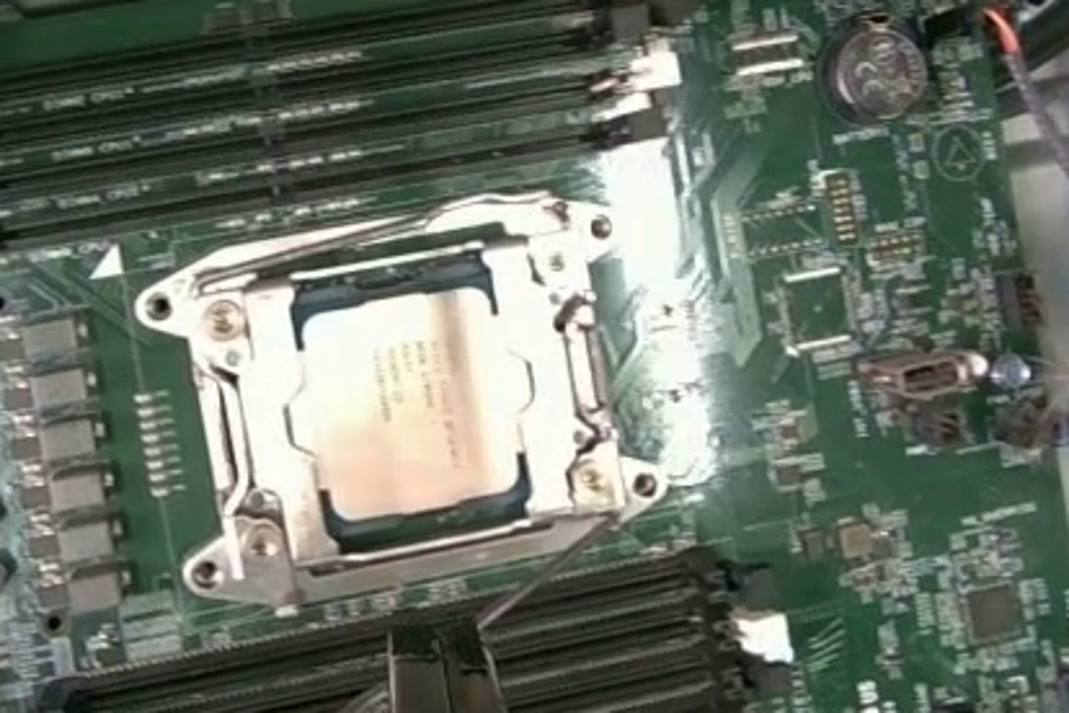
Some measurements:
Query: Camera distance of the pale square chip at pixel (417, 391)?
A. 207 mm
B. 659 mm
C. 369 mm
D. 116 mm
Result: A
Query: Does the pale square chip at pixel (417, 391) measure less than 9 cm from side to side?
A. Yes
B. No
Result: A
